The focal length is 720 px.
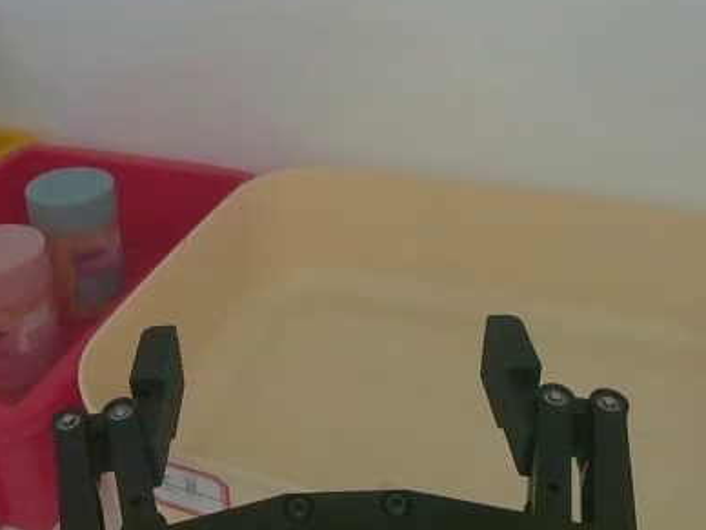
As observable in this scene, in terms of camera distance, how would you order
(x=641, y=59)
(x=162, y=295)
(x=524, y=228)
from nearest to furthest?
(x=162, y=295) → (x=641, y=59) → (x=524, y=228)

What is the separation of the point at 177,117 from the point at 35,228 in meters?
0.151

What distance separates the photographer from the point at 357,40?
41.6cm

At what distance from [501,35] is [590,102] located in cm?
6.1

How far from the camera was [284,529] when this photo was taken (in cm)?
11.7

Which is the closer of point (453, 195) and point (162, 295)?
point (162, 295)

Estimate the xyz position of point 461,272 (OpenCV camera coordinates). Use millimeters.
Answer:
(65, 4, 443)

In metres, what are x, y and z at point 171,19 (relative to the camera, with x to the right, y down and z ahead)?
(-0.116, -0.157, 0.440)

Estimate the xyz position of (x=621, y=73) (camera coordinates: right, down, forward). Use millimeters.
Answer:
(142, -102, 383)

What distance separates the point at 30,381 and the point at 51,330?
0.027 meters

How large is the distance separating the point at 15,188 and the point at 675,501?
1.381ft

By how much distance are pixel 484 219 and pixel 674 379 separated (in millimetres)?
130

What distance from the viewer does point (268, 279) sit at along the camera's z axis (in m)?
0.445

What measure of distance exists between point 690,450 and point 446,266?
162mm

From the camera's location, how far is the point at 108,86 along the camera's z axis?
474 millimetres

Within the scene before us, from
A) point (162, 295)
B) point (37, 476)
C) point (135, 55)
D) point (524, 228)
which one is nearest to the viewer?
point (37, 476)

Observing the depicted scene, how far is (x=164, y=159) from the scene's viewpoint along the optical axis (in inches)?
18.24

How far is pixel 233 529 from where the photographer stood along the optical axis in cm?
11.6

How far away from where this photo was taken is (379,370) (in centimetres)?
39.5

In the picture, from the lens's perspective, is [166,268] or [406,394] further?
[406,394]

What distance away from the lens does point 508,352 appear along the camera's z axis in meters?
0.167

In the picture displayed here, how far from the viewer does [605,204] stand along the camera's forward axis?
408 millimetres

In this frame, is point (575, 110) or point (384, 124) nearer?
point (575, 110)
